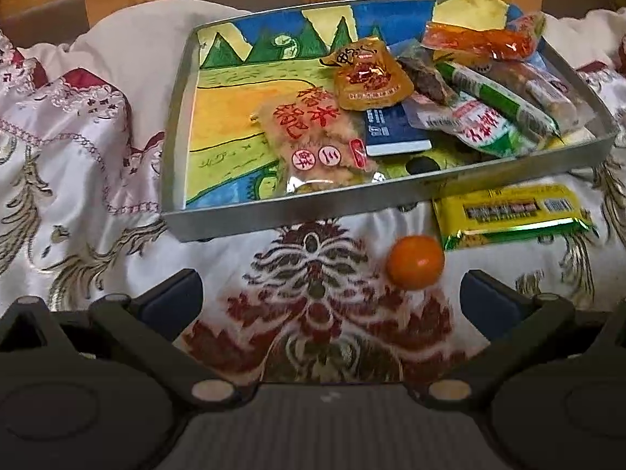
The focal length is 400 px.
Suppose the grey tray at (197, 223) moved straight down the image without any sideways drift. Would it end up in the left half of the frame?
Yes

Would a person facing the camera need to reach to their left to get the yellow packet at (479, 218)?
Yes

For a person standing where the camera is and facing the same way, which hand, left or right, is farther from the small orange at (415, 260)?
Left

